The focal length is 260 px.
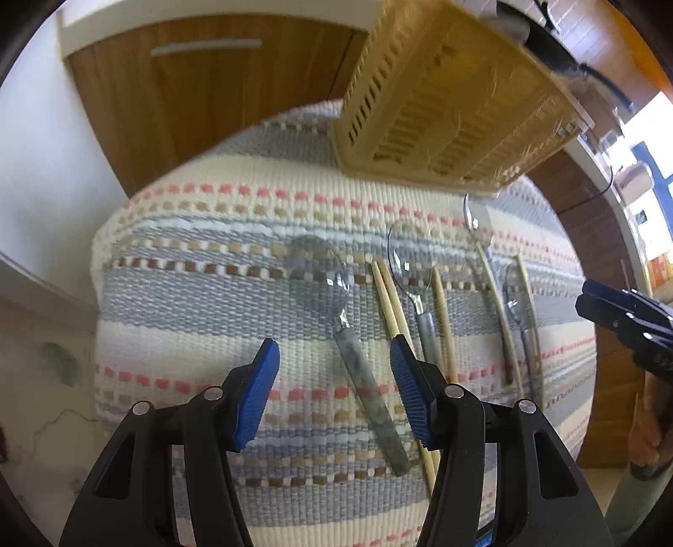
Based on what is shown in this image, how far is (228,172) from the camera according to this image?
15.9 centimetres

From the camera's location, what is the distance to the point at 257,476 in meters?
0.111

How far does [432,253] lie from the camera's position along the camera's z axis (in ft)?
0.606

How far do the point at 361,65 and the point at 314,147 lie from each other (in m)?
0.077

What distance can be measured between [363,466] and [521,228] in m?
0.282

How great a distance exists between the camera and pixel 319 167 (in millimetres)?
180

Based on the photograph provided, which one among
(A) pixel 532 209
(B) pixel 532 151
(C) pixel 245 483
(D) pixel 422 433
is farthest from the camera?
(A) pixel 532 209

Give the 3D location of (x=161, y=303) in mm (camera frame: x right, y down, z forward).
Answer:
(-102, 14, 125)

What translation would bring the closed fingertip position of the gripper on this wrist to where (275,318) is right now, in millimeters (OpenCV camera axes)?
(-34, -13, 12)

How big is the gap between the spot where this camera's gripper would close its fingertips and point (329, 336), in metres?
0.017

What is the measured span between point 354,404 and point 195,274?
0.394ft

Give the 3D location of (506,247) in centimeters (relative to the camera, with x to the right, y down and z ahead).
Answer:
(16.8, -3.2, 21.6)

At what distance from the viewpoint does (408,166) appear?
0.178 meters

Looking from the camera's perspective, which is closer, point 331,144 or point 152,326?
point 152,326

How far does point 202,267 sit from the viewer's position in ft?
0.451

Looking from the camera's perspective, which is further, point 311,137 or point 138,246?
point 311,137

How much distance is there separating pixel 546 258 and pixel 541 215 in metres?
0.071

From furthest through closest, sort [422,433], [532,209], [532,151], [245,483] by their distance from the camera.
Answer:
[532,209], [532,151], [245,483], [422,433]

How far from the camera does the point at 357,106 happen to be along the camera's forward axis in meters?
0.145

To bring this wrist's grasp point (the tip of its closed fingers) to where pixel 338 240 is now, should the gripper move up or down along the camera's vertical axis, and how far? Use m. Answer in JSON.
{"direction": "up", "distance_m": 0.060}

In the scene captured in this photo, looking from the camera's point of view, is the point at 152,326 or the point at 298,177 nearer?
the point at 152,326

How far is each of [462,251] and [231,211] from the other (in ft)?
0.582

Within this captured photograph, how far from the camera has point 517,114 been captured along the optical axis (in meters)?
0.112

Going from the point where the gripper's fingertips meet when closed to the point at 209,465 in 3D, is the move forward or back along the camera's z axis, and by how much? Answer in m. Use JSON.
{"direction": "back", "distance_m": 0.084}

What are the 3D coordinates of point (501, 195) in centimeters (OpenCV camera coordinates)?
(18.8, -9.6, 24.2)

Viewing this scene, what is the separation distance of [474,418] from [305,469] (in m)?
0.108

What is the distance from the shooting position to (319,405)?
134mm
